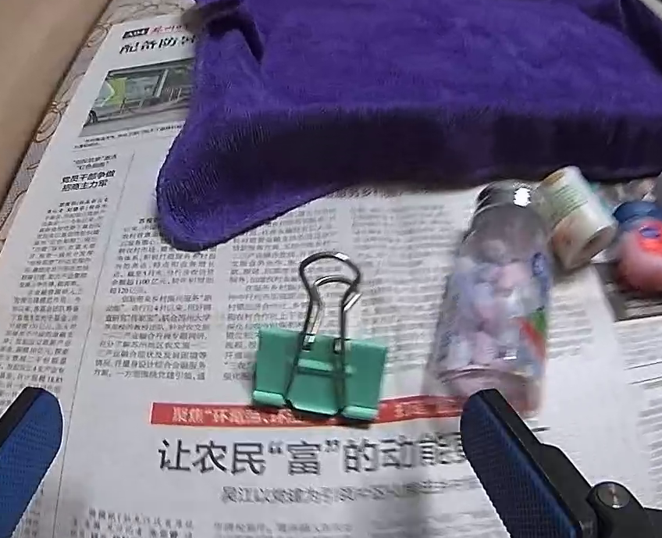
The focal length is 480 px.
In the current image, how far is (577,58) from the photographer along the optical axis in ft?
0.917

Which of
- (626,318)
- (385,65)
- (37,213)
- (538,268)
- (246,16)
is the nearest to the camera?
(538,268)

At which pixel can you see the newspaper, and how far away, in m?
(129, 532), 0.129 m

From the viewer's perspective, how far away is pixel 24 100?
9.25 inches

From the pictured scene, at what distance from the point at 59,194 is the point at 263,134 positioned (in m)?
0.114

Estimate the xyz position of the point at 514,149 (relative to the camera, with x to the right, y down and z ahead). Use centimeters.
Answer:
(8.3, -5.2, 20.0)

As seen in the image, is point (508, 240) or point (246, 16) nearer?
point (508, 240)

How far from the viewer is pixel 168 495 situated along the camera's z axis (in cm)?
13.7

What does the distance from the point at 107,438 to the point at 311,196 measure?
12.8cm

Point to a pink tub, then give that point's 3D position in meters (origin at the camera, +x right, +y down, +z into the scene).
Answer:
(649,251), at (0.136, -0.006, 0.171)

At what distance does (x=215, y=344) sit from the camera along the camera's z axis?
0.553 feet

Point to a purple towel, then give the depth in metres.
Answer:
(425, 80), 0.254 metres

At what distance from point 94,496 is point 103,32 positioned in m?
0.337

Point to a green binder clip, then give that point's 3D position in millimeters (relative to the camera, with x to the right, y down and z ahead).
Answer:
(319, 365), at (-3, 30, 149)

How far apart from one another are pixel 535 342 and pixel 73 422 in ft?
0.515

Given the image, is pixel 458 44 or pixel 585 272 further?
pixel 458 44

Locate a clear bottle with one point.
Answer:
(495, 306)

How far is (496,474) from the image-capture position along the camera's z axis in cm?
9.4

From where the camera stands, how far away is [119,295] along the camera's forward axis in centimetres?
17.9

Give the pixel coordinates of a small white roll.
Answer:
(578, 217)

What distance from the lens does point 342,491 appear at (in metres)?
0.140

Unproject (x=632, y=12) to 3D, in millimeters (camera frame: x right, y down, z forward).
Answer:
(260, -205, 299)

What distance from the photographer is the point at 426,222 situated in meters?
0.201
